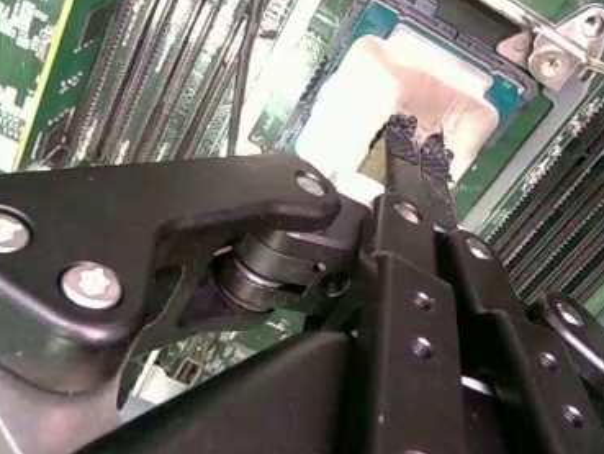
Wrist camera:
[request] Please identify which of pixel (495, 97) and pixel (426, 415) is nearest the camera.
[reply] pixel (426, 415)
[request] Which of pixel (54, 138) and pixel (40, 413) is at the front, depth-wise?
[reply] pixel (40, 413)
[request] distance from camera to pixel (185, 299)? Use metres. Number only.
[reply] 0.104
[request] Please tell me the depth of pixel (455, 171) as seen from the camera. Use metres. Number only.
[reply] 0.171
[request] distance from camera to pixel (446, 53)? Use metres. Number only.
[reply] 0.155
